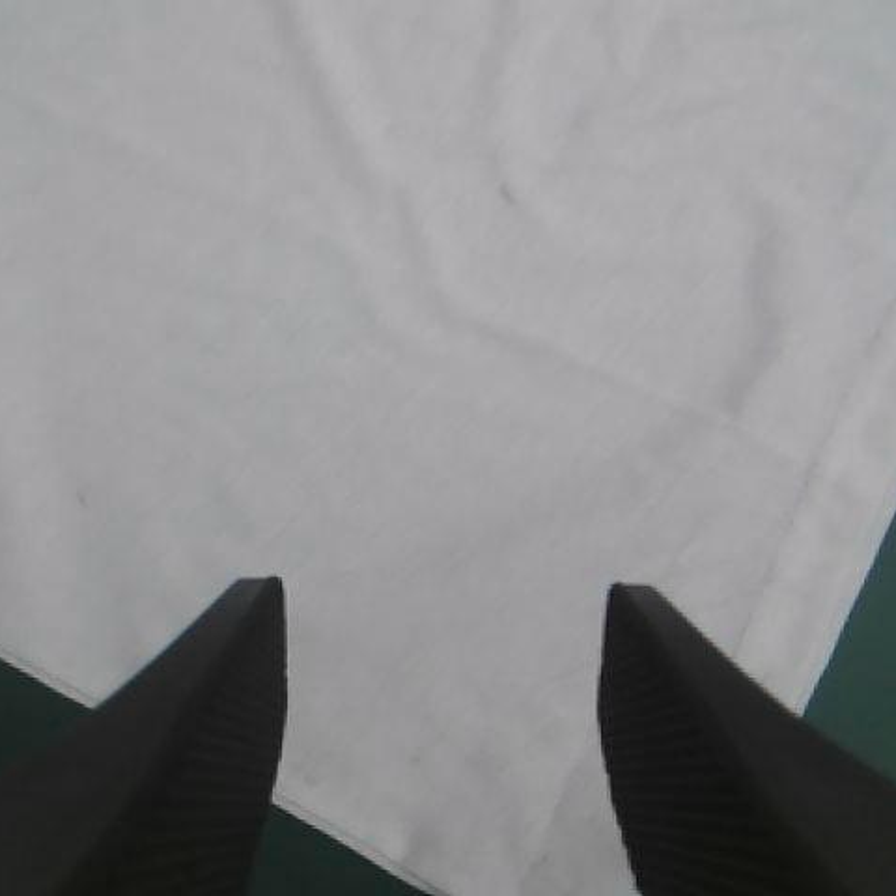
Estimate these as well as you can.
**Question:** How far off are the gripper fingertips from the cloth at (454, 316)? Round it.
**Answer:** Roughly 7 in.

